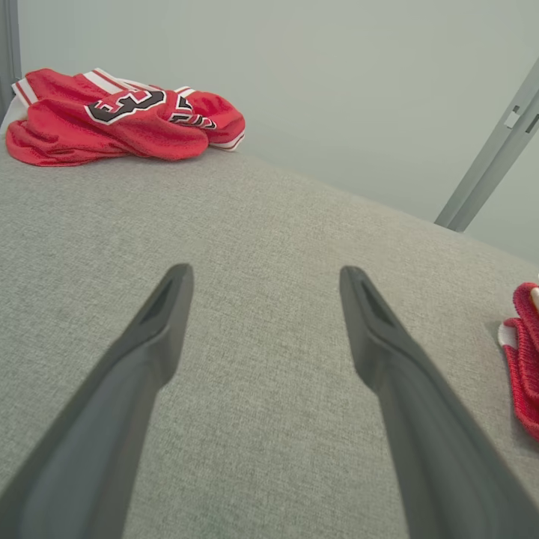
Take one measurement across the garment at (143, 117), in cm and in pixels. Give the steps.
Actual span ≈ 26.5 cm
Edges: (6, 117), (242, 117)
Span in the image = 242 - 6 = 236 px
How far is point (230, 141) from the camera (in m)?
0.471
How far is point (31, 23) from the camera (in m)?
0.730
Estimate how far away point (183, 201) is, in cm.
33.1
